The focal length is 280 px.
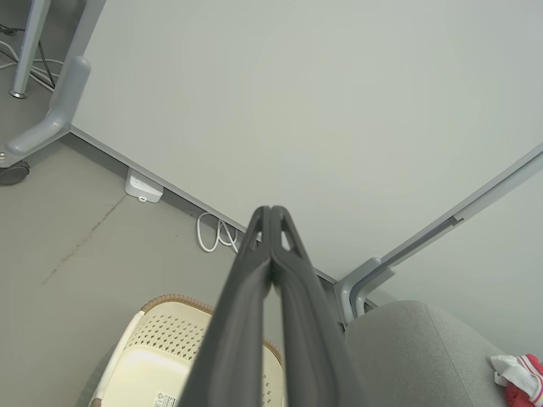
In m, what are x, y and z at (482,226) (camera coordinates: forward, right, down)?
(0.821, 0.645, 0.073)

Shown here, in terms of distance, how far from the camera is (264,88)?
0.61 meters

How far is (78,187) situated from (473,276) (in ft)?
4.07

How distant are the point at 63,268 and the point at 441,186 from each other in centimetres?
90.7

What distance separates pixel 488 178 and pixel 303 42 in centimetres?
61.2

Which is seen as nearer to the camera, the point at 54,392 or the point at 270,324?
the point at 54,392

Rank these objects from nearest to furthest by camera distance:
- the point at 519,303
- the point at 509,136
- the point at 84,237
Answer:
the point at 84,237 < the point at 509,136 < the point at 519,303

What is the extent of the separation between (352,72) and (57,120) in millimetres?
679

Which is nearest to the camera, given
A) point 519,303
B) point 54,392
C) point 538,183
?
point 54,392

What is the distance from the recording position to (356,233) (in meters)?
0.84

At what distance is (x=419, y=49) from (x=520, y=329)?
1.28m

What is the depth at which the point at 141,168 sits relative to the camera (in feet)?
2.40

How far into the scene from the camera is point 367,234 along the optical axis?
2.778 ft

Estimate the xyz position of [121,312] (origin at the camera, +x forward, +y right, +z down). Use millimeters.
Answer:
(541, -291, 211)

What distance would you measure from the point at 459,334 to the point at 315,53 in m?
0.69

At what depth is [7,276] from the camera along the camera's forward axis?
461 mm

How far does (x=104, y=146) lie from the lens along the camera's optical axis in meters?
0.70

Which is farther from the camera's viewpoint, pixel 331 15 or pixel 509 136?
pixel 509 136

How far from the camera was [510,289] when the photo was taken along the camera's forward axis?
3.223 ft

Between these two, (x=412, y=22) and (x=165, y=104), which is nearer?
(x=412, y=22)

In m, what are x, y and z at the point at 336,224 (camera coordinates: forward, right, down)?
(0.827, 0.196, 0.064)

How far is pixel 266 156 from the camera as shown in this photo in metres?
0.70

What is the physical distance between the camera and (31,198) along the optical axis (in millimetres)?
575
